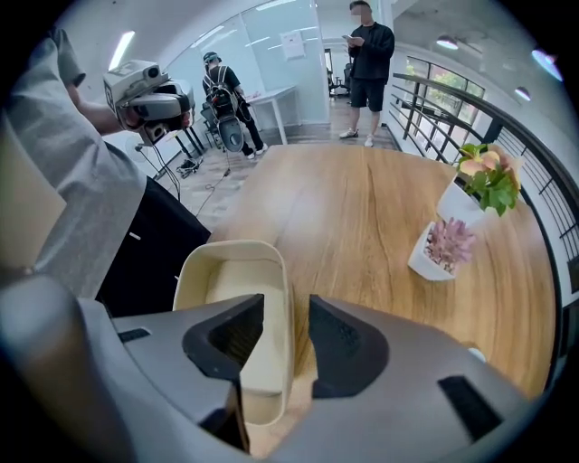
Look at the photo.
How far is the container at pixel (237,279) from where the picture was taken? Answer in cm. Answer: approximately 15.8 cm
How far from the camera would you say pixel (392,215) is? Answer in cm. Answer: approximately 18.1 cm
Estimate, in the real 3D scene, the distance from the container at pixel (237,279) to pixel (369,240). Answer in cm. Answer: approximately 18.0 cm
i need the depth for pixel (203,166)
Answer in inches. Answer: approximately 88.2 in
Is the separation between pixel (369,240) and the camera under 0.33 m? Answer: yes
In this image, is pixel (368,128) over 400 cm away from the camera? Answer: no
